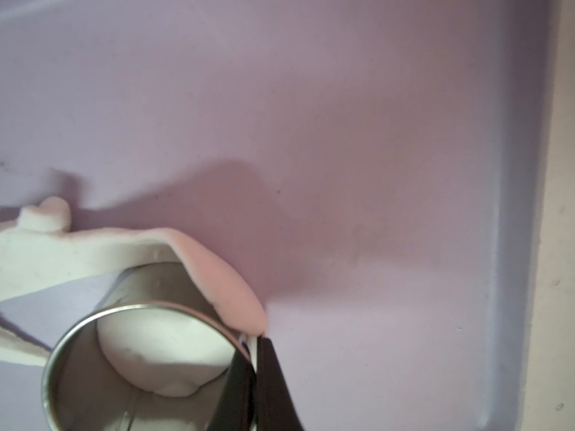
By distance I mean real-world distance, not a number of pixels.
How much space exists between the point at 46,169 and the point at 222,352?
9.3cm

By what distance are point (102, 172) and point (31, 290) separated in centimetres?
5.3

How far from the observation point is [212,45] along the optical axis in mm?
78

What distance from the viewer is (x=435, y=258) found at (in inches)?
4.84

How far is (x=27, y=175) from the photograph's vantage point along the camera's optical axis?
0.074m

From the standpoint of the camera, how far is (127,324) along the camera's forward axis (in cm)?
9.0

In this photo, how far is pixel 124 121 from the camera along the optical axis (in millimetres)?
78

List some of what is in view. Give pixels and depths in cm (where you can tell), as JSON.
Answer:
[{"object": "metal ring cutter", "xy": [147, 287]}, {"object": "round white dumpling wrapper", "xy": [162, 346], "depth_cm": 9.6}]

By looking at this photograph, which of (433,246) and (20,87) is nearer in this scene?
(20,87)

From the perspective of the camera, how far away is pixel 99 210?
0.083 m

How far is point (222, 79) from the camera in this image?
0.081 meters

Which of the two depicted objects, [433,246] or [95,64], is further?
[433,246]

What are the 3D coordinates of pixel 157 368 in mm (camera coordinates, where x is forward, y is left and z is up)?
(97, 56, -61)

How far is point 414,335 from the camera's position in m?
0.135

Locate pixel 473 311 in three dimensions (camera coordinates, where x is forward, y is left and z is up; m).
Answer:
(0.138, -0.095, -0.046)

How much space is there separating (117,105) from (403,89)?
104 millimetres

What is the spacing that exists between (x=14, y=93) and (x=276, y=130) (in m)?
0.087

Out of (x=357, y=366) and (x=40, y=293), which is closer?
(x=40, y=293)
